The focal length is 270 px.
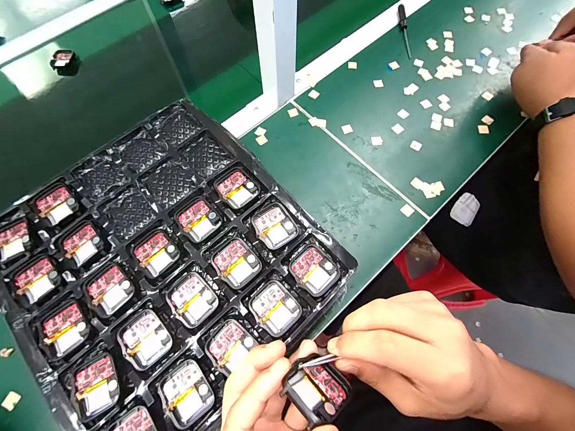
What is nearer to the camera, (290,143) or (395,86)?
(290,143)

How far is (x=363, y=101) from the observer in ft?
1.522

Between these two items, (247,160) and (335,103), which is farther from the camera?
(335,103)

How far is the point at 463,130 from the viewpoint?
0.449 m

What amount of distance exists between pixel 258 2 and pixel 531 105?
0.415m

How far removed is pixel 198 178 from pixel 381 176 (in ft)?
0.900

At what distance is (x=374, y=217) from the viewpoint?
0.393 meters

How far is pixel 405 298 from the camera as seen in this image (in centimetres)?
22.0

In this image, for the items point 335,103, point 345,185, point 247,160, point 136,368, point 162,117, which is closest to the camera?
point 136,368

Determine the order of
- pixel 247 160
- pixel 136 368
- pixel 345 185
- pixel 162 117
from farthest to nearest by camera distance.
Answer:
pixel 345 185 → pixel 162 117 → pixel 247 160 → pixel 136 368

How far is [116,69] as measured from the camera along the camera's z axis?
1.634 ft

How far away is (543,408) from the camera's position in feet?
0.779

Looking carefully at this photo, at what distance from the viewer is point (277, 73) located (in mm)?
395

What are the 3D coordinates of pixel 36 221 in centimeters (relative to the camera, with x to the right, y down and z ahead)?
(-25.6, 0.6, 26.9)

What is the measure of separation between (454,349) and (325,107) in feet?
1.313

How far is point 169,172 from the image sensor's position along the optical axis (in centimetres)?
29.4

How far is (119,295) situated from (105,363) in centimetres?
5.5

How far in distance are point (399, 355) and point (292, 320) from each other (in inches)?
3.92

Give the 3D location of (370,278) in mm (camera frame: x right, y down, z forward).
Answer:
(112, 85, 362)

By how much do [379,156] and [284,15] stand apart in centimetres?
23.8

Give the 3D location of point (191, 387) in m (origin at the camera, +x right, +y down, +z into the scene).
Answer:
(-0.080, 0.145, 0.224)

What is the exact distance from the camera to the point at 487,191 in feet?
1.738

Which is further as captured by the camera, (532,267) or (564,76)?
(532,267)
